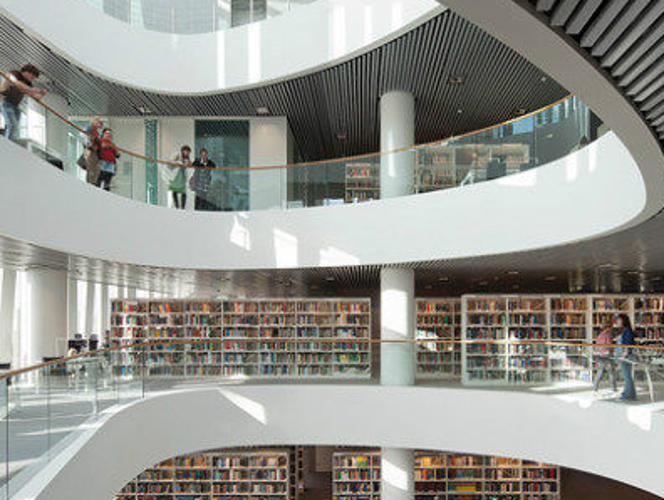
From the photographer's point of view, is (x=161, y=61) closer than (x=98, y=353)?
No

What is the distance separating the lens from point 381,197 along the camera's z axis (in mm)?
9031

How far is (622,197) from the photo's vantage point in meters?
5.62

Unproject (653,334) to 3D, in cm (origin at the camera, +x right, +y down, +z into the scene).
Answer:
(487, 129, 996)

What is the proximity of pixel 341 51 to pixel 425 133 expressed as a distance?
10.1 ft

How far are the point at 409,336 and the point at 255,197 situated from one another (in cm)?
291

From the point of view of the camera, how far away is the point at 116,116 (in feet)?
39.5

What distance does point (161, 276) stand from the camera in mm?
10490

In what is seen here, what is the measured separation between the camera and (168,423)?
27.3ft

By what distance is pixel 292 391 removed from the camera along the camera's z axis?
9401mm

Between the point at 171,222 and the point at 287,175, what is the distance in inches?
66.3

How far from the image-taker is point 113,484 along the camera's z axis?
6.40 m

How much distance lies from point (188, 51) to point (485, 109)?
15.0 ft

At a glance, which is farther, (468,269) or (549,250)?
(468,269)

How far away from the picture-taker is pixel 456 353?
31.8ft

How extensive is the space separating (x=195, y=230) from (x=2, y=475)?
5.67 m

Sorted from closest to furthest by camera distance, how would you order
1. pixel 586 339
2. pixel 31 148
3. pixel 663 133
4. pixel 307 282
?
pixel 663 133 → pixel 31 148 → pixel 586 339 → pixel 307 282

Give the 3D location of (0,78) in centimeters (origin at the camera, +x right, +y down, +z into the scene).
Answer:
(-268, -136, 583)

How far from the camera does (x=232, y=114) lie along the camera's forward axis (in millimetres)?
11685

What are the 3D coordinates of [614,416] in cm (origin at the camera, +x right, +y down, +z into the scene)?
(312, 184, 718)

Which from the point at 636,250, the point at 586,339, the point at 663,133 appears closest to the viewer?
the point at 663,133

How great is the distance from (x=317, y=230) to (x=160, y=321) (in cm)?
350

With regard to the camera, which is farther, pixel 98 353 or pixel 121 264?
pixel 121 264
